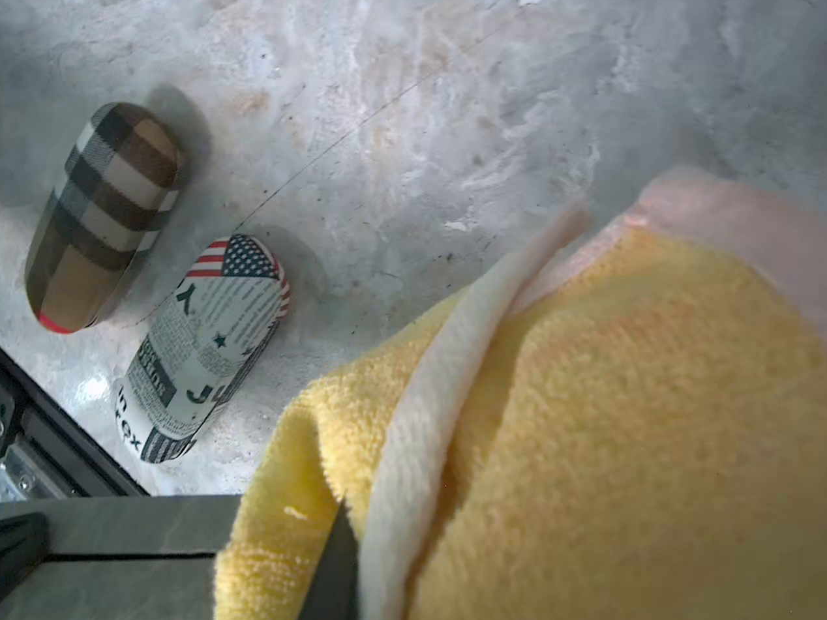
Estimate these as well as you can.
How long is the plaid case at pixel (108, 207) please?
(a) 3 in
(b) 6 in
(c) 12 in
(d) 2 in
(b)
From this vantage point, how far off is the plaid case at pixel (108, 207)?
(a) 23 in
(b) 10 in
(b)
